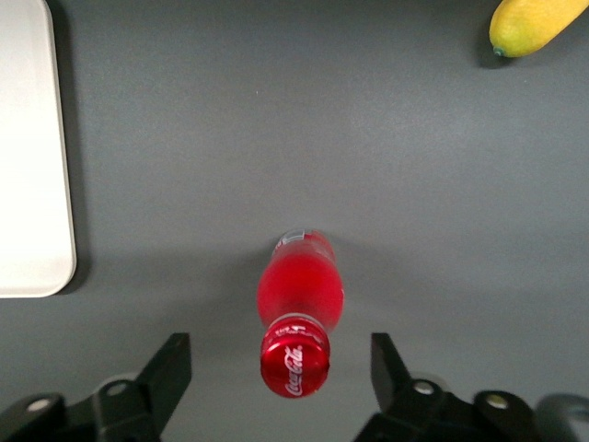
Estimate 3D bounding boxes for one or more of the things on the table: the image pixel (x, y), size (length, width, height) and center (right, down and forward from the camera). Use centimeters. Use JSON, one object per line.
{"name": "red Coca-Cola bottle", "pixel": [301, 293], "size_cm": [4.3, 3.7, 18.6], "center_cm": [0.4, 3.2, 22.2]}

